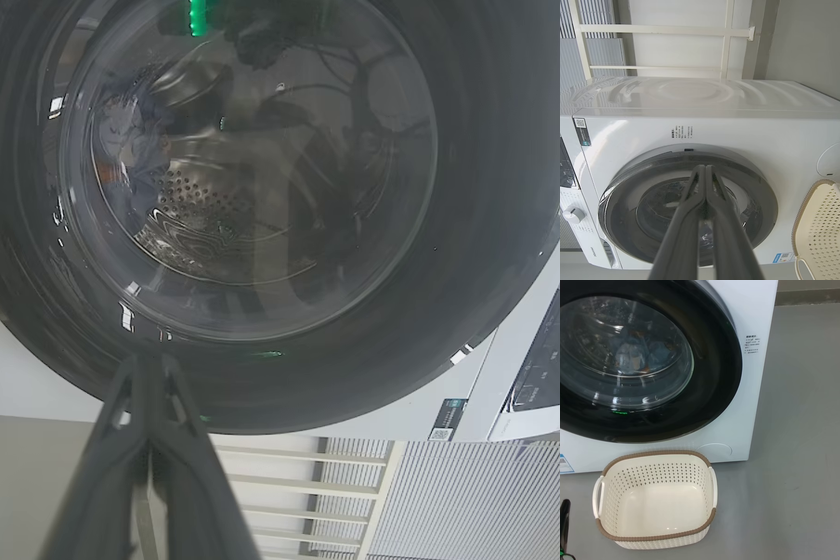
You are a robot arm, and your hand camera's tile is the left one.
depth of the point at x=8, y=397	46.3 centimeters
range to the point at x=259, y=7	31.7 centimeters
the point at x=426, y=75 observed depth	32.6 centimeters
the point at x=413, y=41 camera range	31.5 centimeters
